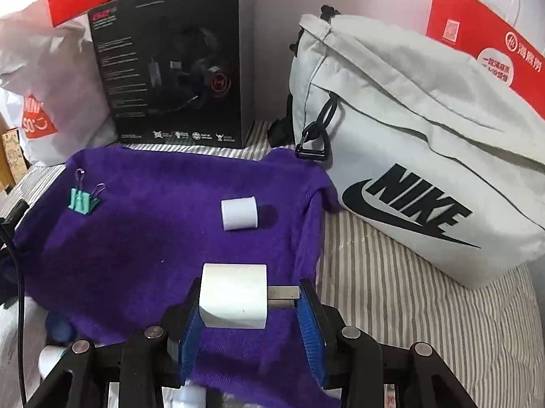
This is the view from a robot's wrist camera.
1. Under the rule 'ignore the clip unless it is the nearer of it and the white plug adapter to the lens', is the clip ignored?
yes
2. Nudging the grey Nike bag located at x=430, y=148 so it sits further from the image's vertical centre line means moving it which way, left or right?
right
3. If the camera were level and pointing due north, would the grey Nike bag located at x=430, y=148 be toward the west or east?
east
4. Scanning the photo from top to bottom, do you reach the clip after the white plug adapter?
no
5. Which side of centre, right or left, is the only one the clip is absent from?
right
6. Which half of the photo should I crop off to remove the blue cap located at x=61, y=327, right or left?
left
